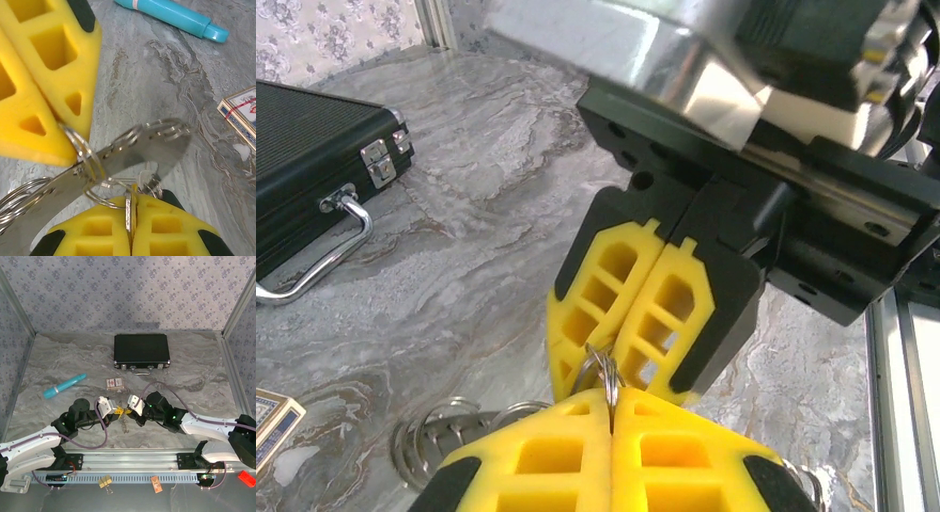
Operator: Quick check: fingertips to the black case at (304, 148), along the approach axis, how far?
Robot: 26.9 centimetres or so.
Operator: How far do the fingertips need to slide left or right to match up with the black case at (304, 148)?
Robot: 24.6 centimetres left.
